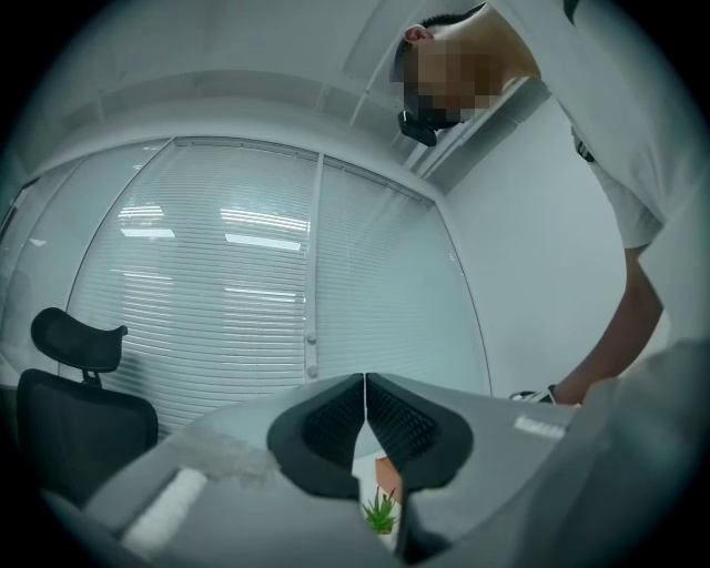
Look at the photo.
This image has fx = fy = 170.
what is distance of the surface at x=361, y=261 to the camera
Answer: Around 74 cm.
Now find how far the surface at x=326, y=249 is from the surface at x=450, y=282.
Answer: Around 79 cm.
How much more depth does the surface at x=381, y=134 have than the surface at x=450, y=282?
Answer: By about 48 cm.
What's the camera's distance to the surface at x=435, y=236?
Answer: 110 cm from the camera.
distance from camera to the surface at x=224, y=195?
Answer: Around 57 cm.
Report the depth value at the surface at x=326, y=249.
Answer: Maybe 69 cm.
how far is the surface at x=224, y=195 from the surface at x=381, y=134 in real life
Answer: Just about 176 cm.
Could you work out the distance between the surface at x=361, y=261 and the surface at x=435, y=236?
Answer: Somewhere around 69 cm.
